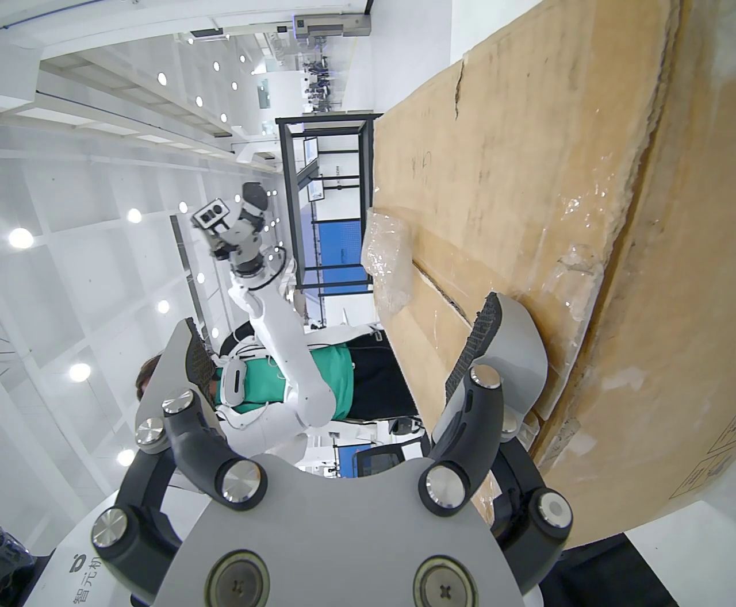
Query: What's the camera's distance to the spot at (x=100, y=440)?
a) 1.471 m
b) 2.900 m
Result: b
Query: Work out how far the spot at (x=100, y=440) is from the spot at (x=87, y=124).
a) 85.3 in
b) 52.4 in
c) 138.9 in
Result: c
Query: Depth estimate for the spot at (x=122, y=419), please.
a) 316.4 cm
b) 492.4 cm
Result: a
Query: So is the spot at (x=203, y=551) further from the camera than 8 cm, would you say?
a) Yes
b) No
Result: b
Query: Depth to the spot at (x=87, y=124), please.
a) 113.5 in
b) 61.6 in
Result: a
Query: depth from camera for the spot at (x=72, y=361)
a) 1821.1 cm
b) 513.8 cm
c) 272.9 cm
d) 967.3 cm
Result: c
